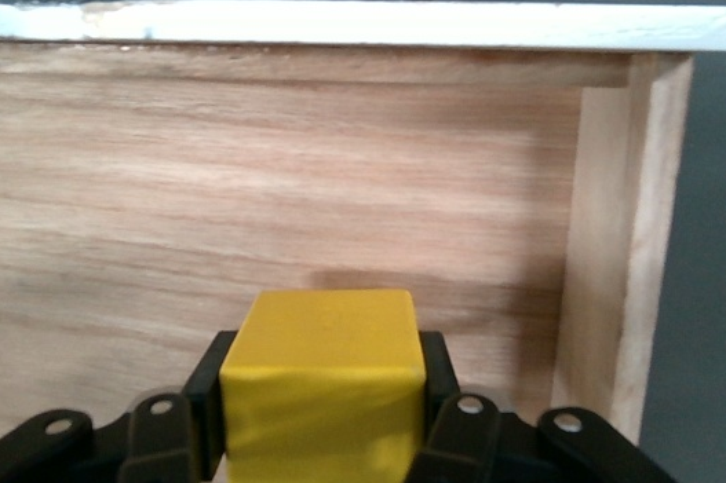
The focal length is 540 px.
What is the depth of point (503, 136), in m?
0.17
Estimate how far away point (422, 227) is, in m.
0.18
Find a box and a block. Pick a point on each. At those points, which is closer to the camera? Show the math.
Box: pixel (131, 165), depth ~ 18.6 cm
Block: pixel (324, 374), depth ~ 12.1 cm
Depths: 12.1 < 18.6
Closer to the camera: block
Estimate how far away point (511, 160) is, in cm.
17.5
